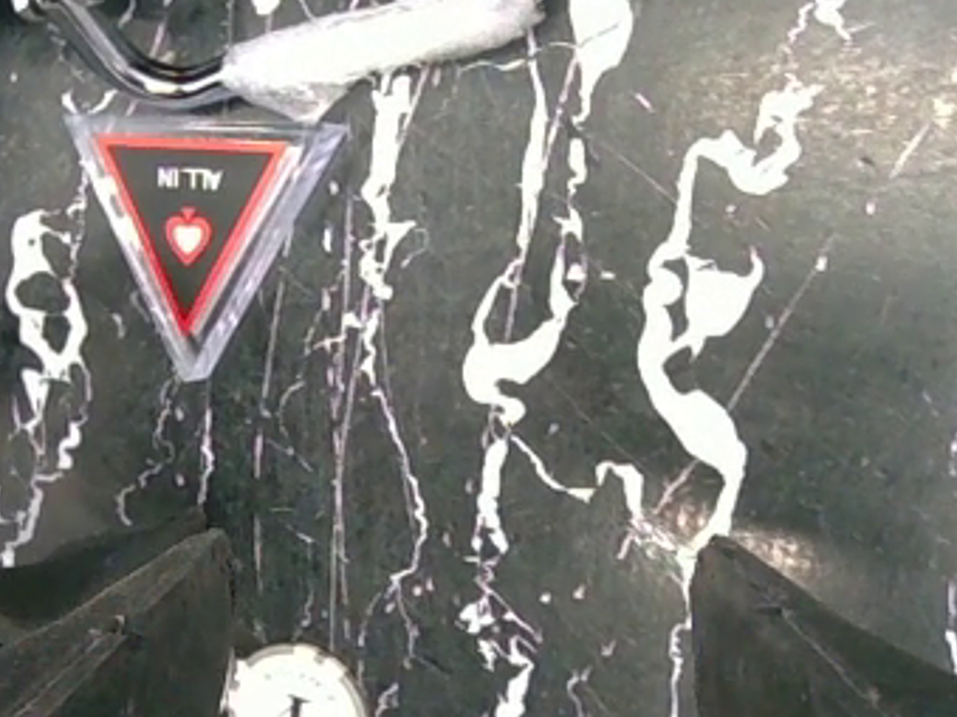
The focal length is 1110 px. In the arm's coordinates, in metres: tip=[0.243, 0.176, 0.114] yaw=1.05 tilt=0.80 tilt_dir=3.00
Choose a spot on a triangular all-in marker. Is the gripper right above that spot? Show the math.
Triangular all-in marker: at (204, 199)
Spot straight below the gripper: (626, 453)
Gap right in the image ~ -0.098 m
Gap up in the image ~ 0.057 m
Image right, in the arm's axes = (cos(yaw), sin(yaw)) = (cos(1.05), sin(1.05)) = (0.498, 0.867)
Image up, in the arm's axes = (-sin(yaw), cos(yaw)) = (-0.867, 0.498)
Move = gap right * image right + gap up * image up = -0.098 * (0.498, 0.867) + 0.057 * (-0.867, 0.498) = (-0.098, -0.057) m
Target = tip + move = (0.243, 0.176) + (-0.098, -0.057) = (0.145, 0.119) m
Distance to move = sqrt((-0.098)**2 + (-0.057)**2) = 0.113 m
Lined up (within 0.02 m)? 0.113 >= 0.02, so no
